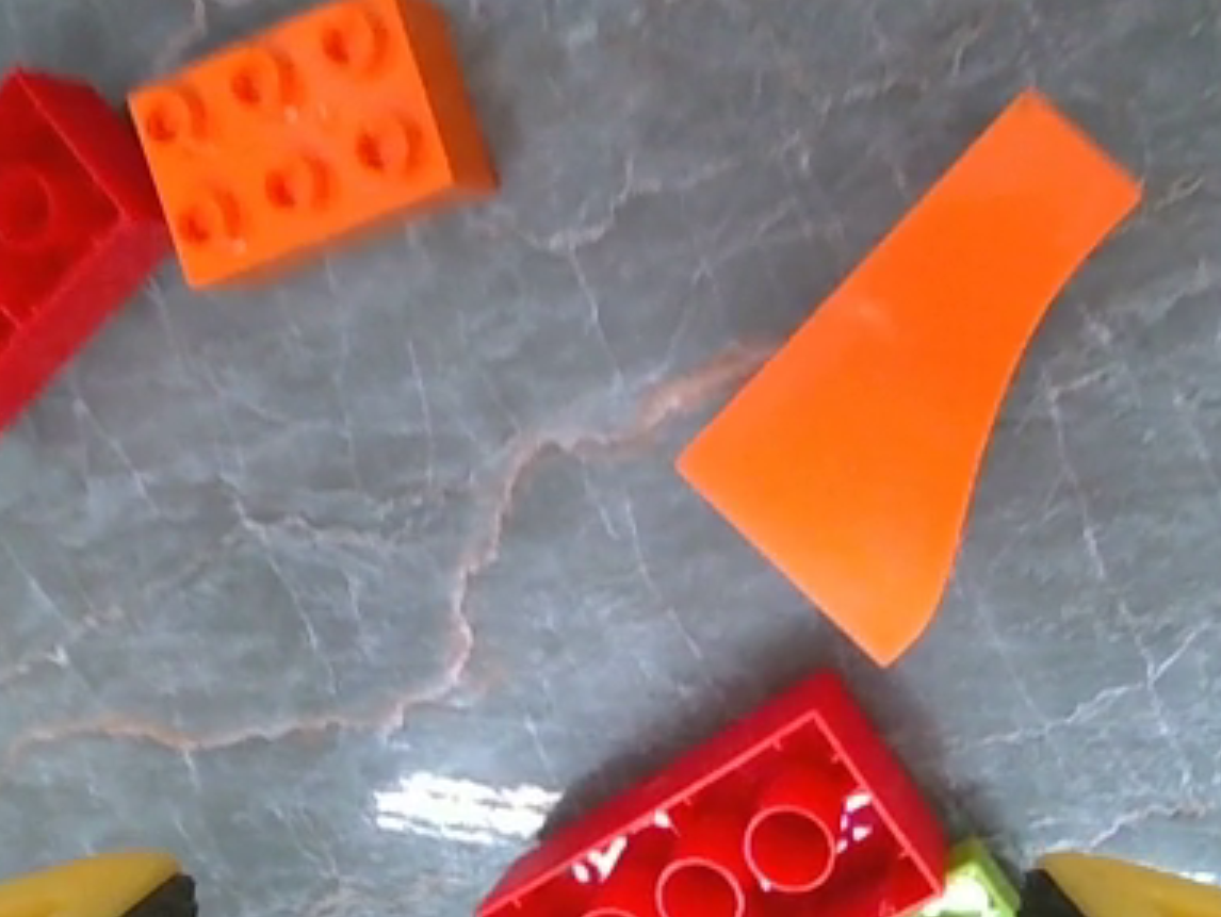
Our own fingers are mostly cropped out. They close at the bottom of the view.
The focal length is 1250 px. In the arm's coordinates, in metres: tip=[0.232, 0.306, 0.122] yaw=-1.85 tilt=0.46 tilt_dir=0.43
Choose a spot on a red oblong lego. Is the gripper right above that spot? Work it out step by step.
Red oblong lego: pixel (787, 835)
Where the gripper would land: (810, 594)
Error right in the image ≈ 0.000 m
Error up in the image ≈ -0.031 m
Image right, in the arm's axes = (cos(yaw), sin(yaw)) = (cos(-1.85), sin(-1.85)) = (-0.276, -0.961)
Image up, in the arm's axes = (-sin(yaw), cos(yaw)) = (0.961, -0.276)
Move = error right * image right + error up * image up = 0.000 * (-0.276, -0.961) + (-0.031) * (0.961, -0.276) = (-0.030, 0.009) m
New position = tip + move = (0.232, 0.306) + (-0.030, 0.009) = (0.202, 0.315) m
Length of the move = sqrt((-0.030)^2 + 0.009^2) = 0.031 m
Lined up (within 0.02 m)? 0.031 >= 0.02, so no
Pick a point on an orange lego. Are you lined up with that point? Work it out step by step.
Orange lego: pixel (334, 123)
Where the gripper would land: (810, 594)
Error right in the image ≈ -0.068 m
Error up in the image ≈ 0.072 m
Image right, in the arm's axes = (cos(yaw), sin(yaw)) = (cos(-1.85), sin(-1.85)) = (-0.276, -0.961)
Image up, in the arm's axes = (-sin(yaw), cos(yaw)) = (0.961, -0.276)
Move = error right * image right + error up * image up = -0.068 * (-0.276, -0.961) + 0.072 * (0.961, -0.276) = (0.088, 0.045) m
New position = tip + move = (0.232, 0.306) + (0.088, 0.045) = (0.320, 0.351) m
Length of the move = sqrt(0.088^2 + 0.045^2) = 0.099 m
Lined up (within 0.02 m)? 0.099 >= 0.02, so no
